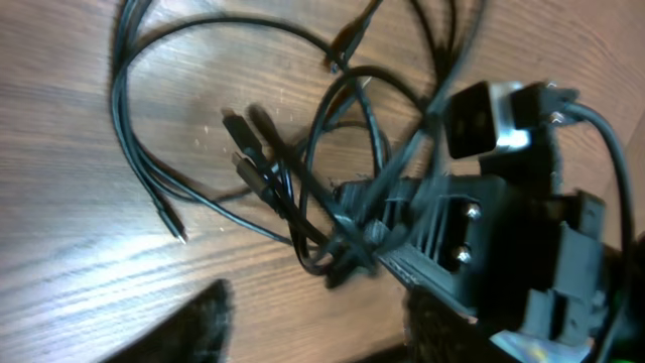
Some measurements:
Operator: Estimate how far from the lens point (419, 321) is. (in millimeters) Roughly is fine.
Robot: ~82 millimeters
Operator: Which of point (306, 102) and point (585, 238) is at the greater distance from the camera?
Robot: Point (306, 102)
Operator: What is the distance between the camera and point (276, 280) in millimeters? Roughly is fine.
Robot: ~306 millimeters
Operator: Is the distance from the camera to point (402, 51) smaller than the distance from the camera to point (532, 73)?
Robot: Yes
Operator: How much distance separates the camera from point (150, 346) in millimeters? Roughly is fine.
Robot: ~58 millimeters
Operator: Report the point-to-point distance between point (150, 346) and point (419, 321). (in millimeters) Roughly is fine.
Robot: ~61 millimeters
